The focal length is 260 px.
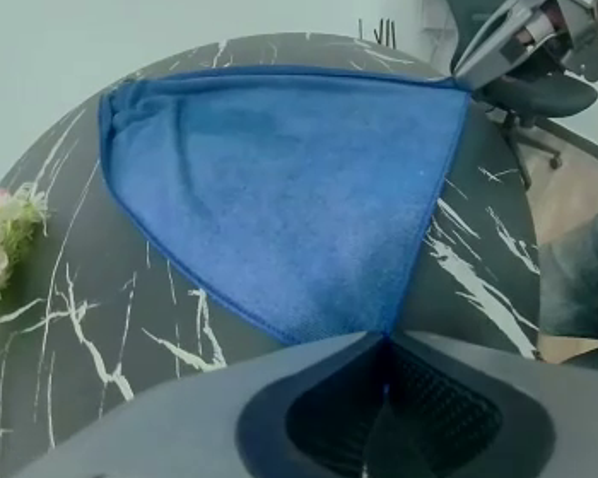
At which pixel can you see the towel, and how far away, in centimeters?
(289, 186), 17.9 centimeters

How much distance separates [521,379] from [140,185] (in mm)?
272

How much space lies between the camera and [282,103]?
9.71 inches

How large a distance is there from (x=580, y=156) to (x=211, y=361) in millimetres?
1895

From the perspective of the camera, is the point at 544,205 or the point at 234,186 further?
the point at 544,205

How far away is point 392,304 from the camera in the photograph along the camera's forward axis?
0.399ft

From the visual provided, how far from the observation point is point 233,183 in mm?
193

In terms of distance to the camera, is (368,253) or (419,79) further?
(419,79)

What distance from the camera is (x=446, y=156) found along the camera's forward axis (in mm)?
166

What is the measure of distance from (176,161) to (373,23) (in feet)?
4.20

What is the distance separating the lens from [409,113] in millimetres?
198

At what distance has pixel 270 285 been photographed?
0.471 feet

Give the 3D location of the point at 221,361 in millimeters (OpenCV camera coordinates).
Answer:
(-40, 60, 128)

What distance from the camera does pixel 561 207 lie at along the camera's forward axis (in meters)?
0.79

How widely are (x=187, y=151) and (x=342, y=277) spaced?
0.606 feet

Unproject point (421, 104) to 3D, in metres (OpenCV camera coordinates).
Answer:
(0.109, -0.127, 0.202)

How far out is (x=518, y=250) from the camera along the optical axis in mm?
114

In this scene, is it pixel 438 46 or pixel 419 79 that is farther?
pixel 438 46
